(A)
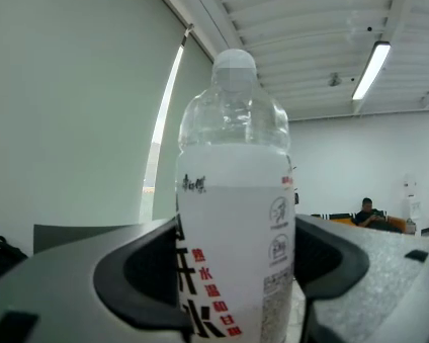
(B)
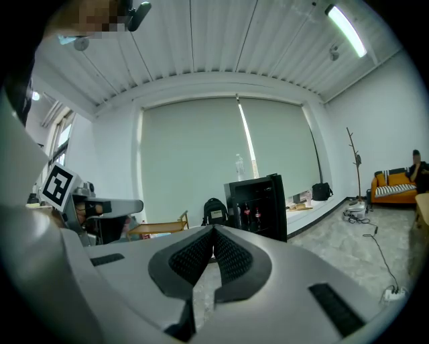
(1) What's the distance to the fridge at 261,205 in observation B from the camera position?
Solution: Close to 95 cm.
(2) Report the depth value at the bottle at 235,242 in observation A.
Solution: Roughly 7 cm from the viewpoint.
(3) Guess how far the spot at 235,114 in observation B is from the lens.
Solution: Estimated at 164 cm.
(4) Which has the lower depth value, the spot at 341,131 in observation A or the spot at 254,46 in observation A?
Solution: The spot at 254,46 in observation A is in front.
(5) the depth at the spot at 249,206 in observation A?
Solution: It's about 7 cm away.
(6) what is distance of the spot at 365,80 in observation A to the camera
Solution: That's 127 cm.
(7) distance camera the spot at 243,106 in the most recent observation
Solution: Approximately 168 cm.
